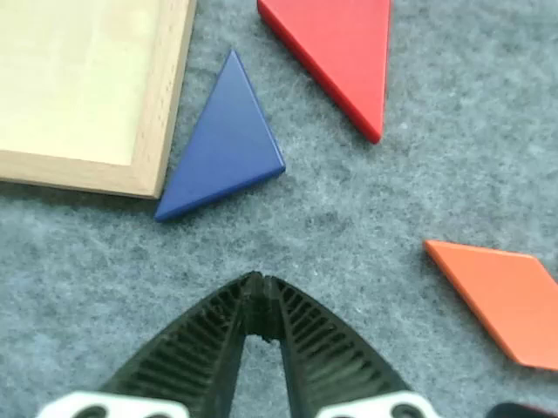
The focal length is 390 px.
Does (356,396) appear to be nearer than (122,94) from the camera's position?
Yes

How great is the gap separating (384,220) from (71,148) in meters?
0.115

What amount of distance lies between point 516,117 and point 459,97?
0.022 meters

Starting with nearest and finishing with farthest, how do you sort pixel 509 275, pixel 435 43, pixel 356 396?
pixel 356 396
pixel 509 275
pixel 435 43

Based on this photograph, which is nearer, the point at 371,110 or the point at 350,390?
the point at 350,390

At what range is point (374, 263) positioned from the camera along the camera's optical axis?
0.139m

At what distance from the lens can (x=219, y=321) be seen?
100 millimetres

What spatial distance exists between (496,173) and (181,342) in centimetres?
12.2

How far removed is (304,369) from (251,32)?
4.82 inches

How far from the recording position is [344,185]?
0.468 ft

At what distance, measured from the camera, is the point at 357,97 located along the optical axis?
139 millimetres

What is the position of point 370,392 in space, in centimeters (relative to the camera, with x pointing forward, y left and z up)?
(7.9, -1.6, -3.7)

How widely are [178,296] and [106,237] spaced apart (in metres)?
0.033

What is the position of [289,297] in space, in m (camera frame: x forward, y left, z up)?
(0.116, 0.000, -0.026)

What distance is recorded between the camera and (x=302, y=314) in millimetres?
106

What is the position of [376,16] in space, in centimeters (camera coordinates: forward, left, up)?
(14.4, -3.2, 7.0)

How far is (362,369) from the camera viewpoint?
0.085 m

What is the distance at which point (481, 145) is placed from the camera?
0.480 ft

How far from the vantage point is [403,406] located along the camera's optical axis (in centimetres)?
7.3

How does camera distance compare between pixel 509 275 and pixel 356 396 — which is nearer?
pixel 356 396

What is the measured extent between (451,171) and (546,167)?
0.035 meters

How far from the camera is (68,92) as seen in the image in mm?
143

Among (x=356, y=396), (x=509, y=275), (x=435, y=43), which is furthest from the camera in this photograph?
(x=435, y=43)
